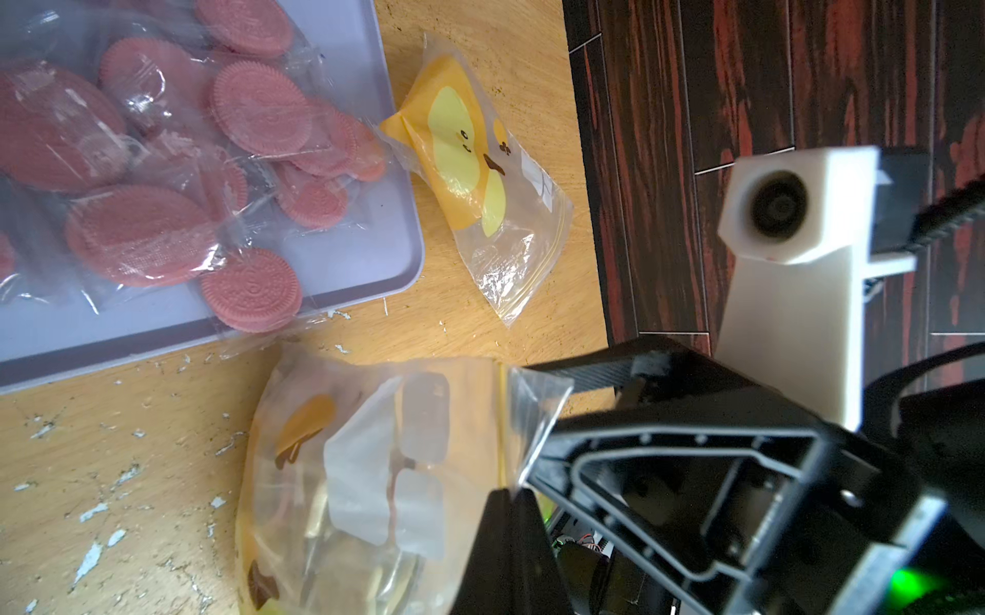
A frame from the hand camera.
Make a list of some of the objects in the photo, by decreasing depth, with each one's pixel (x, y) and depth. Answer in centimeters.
- light purple tray: [363, 51], 25.8 cm
- pink round cookie: [367, 163], 24.2 cm
- pink round cookie: [312, 202], 21.8 cm
- pink round cookie: [332, 143], 21.1 cm
- pink round cookie: [257, 291], 19.3 cm
- pink round cookie: [259, 28], 19.2 cm
- pink round cookie: [256, 105], 18.0 cm
- pink round cookie: [204, 172], 17.0 cm
- pink round cookie: [157, 82], 16.1 cm
- pink round cookie: [142, 236], 15.5 cm

